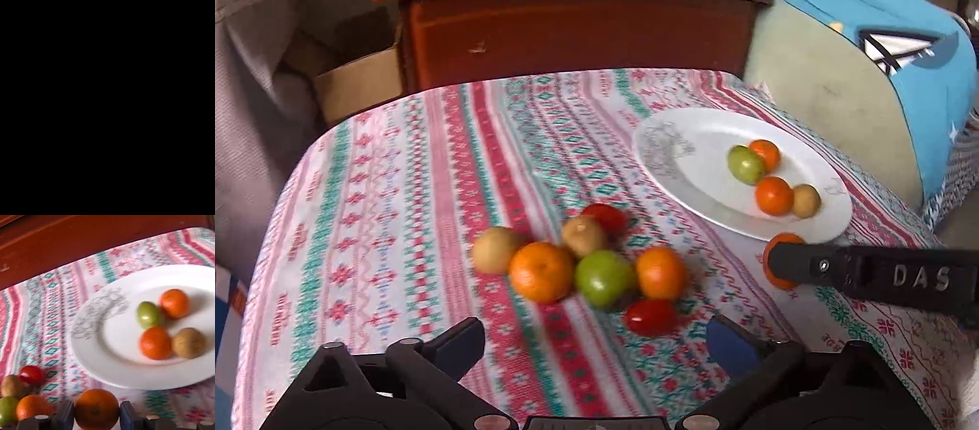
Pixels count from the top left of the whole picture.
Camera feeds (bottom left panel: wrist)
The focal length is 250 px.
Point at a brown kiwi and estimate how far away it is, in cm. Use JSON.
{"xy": [189, 343], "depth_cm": 19.4}
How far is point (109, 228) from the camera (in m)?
0.374
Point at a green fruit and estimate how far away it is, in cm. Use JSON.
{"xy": [149, 314], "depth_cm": 23.7}
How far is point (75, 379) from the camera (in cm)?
24.1
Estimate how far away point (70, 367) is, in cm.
25.6
